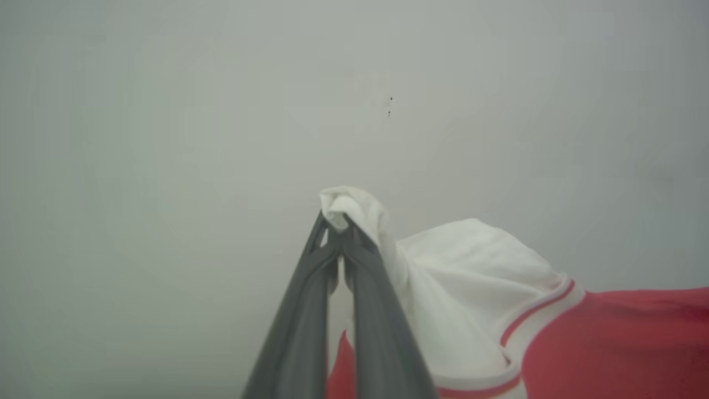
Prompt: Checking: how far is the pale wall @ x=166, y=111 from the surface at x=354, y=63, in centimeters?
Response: 35.8 centimeters

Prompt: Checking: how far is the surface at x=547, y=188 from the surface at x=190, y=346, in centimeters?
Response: 82.8 centimeters

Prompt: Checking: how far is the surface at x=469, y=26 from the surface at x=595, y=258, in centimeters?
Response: 60.4 centimeters

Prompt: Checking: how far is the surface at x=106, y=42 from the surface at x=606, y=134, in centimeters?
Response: 104.0 centimeters

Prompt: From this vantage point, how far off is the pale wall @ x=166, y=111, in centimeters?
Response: 48.7 centimeters

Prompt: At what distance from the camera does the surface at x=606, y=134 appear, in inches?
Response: 24.1 inches

